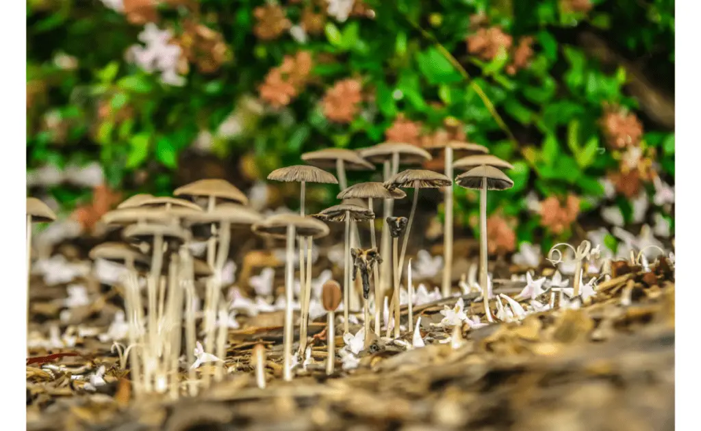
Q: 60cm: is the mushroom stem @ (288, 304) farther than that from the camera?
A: No
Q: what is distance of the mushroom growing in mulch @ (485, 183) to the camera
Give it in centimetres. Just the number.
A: 34.4
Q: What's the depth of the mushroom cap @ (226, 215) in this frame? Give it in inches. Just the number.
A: 12.5
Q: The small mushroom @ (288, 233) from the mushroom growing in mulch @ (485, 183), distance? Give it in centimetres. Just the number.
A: 8.8
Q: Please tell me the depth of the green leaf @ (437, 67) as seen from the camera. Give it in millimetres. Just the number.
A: 368
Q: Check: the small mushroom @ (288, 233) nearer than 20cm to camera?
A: No
